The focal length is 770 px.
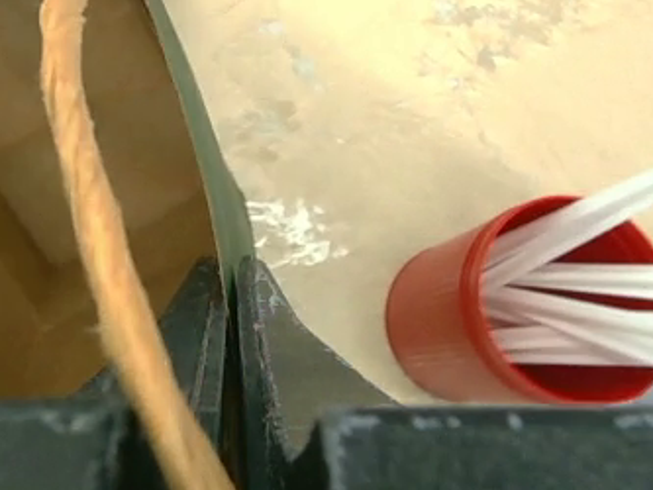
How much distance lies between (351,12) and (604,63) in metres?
0.201

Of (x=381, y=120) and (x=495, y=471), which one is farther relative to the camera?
(x=381, y=120)

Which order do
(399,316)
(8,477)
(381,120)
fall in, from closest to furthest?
(8,477), (399,316), (381,120)

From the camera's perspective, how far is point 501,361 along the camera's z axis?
0.390 metres

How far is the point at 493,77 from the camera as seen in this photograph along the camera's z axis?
0.585 m

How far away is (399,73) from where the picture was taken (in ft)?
1.865

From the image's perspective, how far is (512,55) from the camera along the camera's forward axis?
592 millimetres

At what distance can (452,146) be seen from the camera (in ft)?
1.861

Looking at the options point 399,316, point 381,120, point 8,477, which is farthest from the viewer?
point 381,120

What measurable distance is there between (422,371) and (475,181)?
0.150 m

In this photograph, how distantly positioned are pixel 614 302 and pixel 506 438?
426 millimetres

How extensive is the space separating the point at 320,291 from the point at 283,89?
14.5cm

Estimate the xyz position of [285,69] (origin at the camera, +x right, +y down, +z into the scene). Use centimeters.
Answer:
(-3.0, -12.7, 54.9)

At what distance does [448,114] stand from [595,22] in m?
0.150

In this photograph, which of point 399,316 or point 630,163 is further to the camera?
point 630,163

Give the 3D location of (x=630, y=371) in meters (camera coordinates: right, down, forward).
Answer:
(0.151, 0.063, 0.411)

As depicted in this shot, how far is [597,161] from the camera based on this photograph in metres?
0.592

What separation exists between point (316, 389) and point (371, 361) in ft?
1.468

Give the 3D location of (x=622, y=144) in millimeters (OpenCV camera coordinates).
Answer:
(220, -77, 599)

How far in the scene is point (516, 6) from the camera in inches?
23.63

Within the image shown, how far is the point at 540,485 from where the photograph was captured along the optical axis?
34 millimetres

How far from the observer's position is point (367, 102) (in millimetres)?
559
